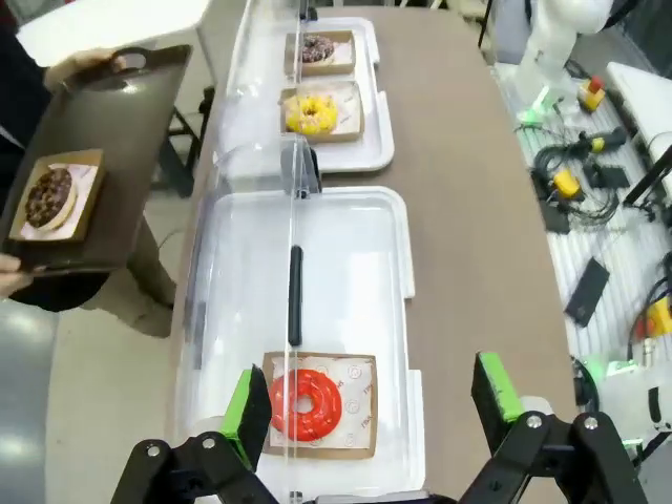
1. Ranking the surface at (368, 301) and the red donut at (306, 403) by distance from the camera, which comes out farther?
The surface at (368, 301).
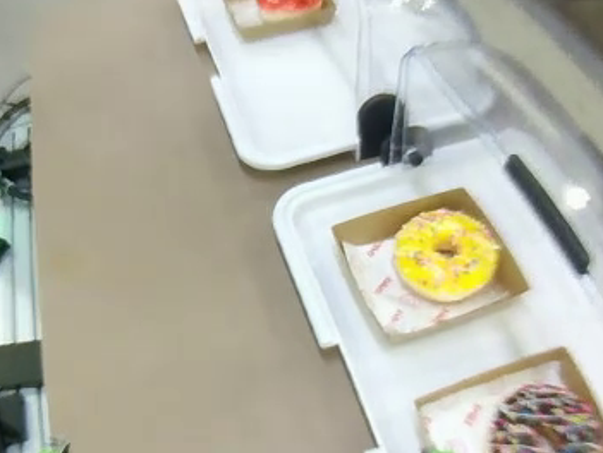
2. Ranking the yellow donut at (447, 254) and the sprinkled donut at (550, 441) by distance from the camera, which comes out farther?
The yellow donut.
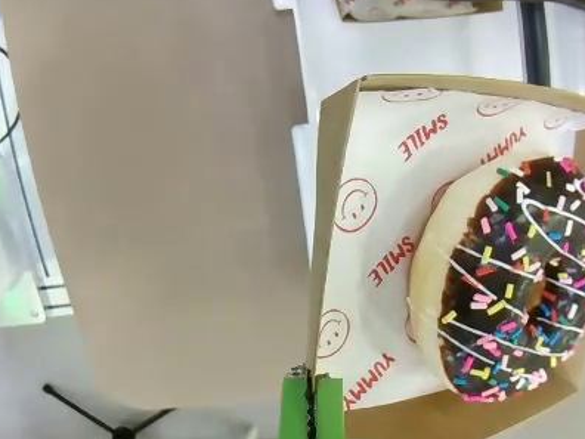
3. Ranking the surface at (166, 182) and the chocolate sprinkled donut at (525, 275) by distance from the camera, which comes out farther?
The surface at (166, 182).
